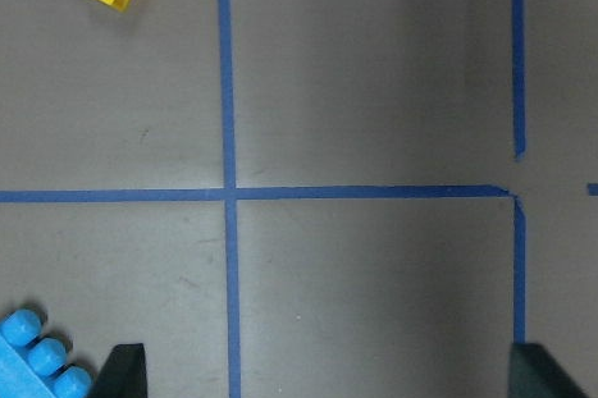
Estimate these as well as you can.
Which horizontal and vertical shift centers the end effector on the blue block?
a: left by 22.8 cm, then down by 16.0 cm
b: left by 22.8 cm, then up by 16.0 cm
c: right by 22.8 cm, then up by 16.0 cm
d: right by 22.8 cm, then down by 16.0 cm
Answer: a
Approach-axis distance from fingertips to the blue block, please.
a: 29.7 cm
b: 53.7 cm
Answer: a
